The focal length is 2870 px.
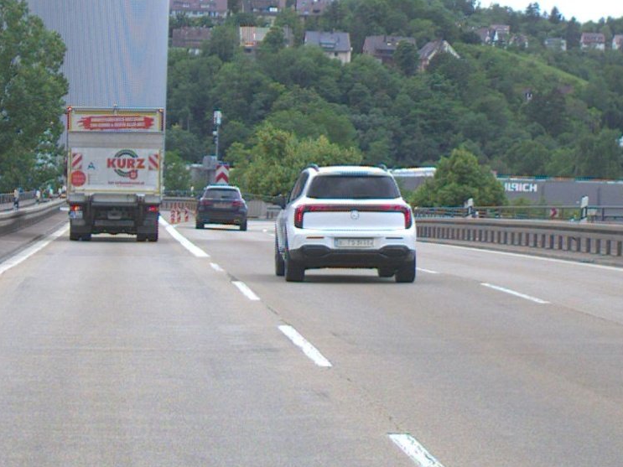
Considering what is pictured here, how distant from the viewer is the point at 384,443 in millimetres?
16833

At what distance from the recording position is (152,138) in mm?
75162

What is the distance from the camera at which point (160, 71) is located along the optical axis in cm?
7514

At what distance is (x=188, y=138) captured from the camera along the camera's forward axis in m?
75.2
